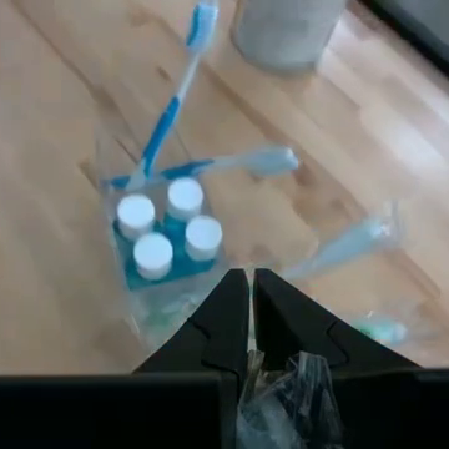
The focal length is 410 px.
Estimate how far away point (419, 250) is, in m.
0.376
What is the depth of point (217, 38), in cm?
45.0
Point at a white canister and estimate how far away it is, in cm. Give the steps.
Location: (283, 29)
Edges: (232, 36), (329, 36)
Span in pixels = 329 - 232 = 97 px
Actual span ≈ 10.1 cm
Depth = focal length · actual span / span in pixels = 410 · 10.1 / 97 = 42.7 cm
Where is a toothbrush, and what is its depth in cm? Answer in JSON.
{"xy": [197, 33], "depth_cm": 25.9}
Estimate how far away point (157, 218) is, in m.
0.261
